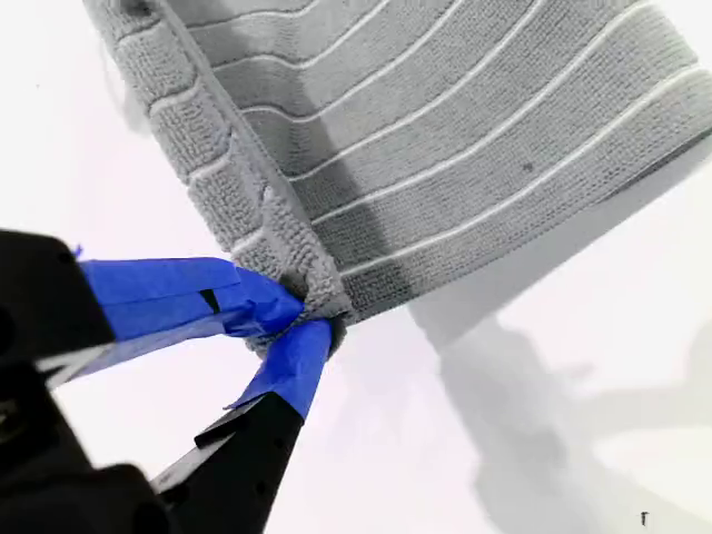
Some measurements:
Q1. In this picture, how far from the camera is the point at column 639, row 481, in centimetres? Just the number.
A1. 17.0

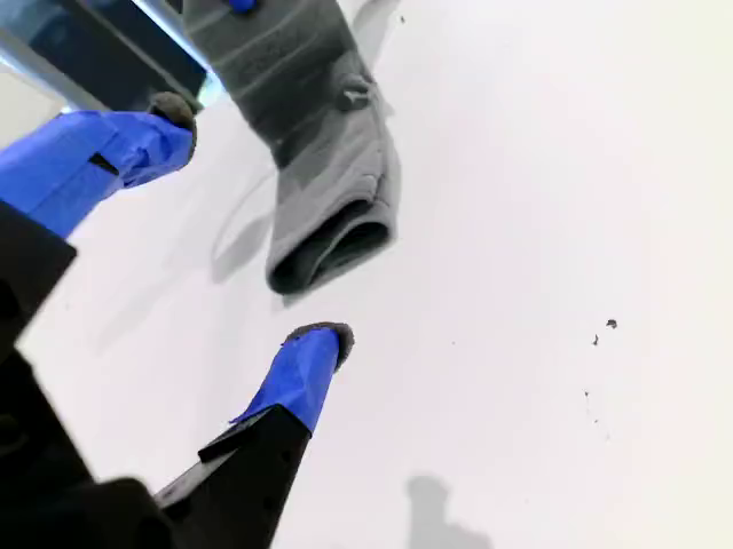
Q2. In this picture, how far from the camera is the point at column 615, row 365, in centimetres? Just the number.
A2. 17.0

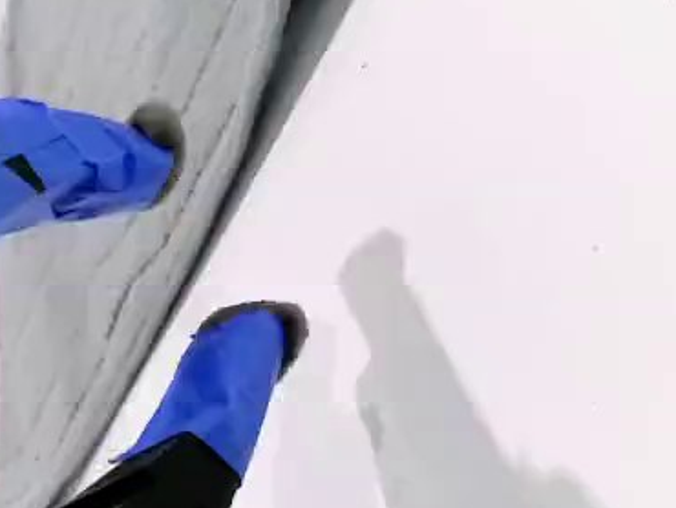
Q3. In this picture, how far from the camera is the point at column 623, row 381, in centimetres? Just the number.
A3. 11.1

